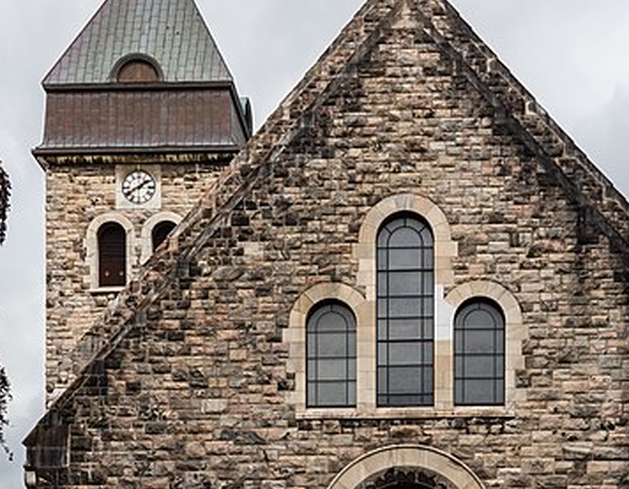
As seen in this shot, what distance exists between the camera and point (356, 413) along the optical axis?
27658mm

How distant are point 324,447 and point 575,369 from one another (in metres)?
4.01

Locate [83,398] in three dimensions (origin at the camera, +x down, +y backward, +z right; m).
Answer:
(2.35, -27.75, -3.53)

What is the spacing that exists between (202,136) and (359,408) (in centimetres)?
1461

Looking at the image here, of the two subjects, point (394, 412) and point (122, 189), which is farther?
point (122, 189)

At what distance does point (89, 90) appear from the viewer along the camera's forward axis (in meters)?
41.4

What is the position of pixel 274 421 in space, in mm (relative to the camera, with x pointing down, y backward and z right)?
(2706, -27675, -608)

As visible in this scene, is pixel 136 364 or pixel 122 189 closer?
pixel 136 364

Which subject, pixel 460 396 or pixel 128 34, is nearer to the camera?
pixel 460 396

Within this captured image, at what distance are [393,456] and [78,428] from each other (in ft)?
15.8

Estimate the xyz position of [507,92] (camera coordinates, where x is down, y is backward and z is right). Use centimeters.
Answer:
(-240, -2845, 305)

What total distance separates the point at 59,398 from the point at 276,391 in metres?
3.33

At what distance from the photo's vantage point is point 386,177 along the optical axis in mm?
28311

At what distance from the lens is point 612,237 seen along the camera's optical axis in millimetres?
27592

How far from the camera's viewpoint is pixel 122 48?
42.9m

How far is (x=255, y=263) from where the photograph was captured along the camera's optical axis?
2813 cm

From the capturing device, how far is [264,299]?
28.0m

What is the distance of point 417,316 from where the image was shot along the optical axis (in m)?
28.0

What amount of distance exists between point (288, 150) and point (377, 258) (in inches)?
86.7

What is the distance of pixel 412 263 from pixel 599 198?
307cm

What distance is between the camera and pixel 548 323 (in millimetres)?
27615
